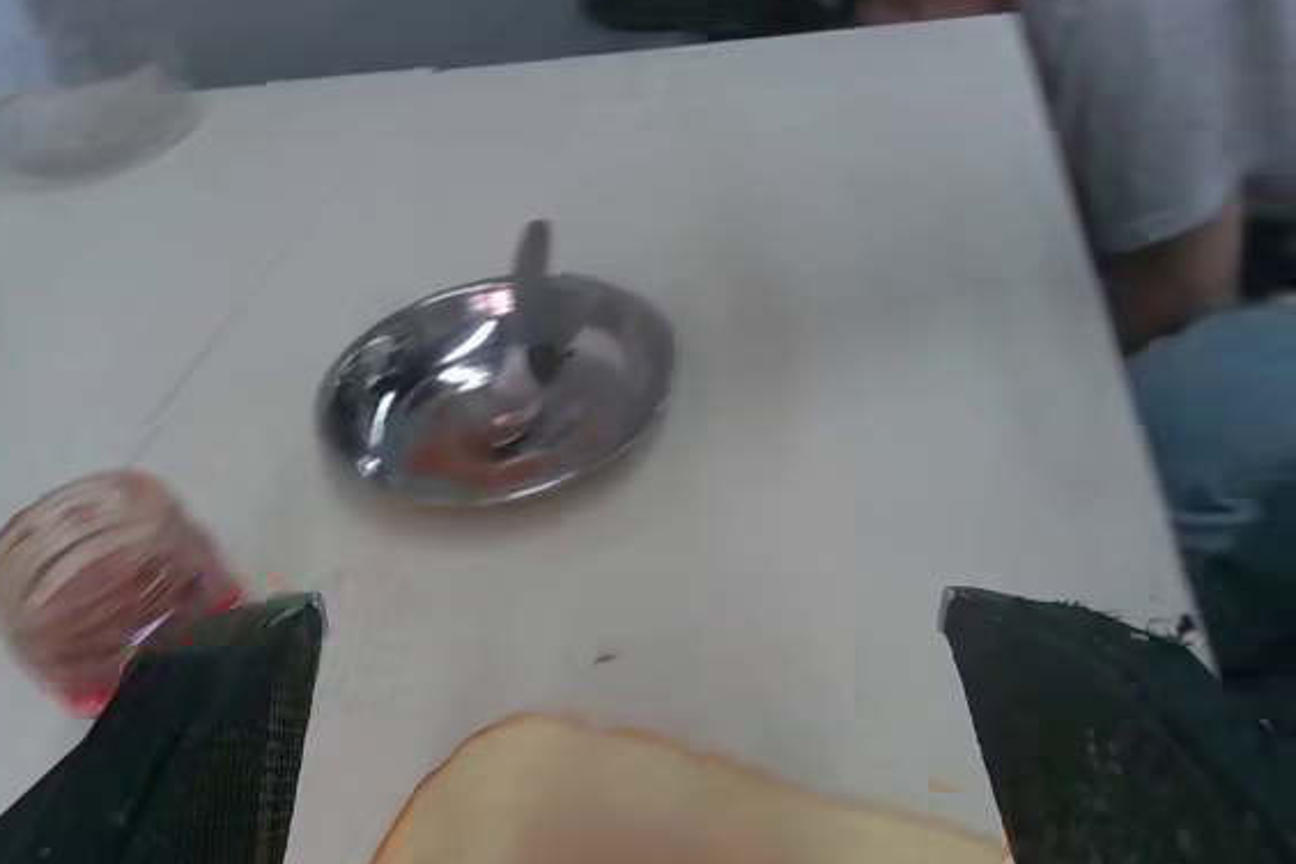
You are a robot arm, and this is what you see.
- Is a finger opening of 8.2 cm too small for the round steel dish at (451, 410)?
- Yes.
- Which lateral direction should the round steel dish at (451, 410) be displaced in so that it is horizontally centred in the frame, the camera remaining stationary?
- Right.
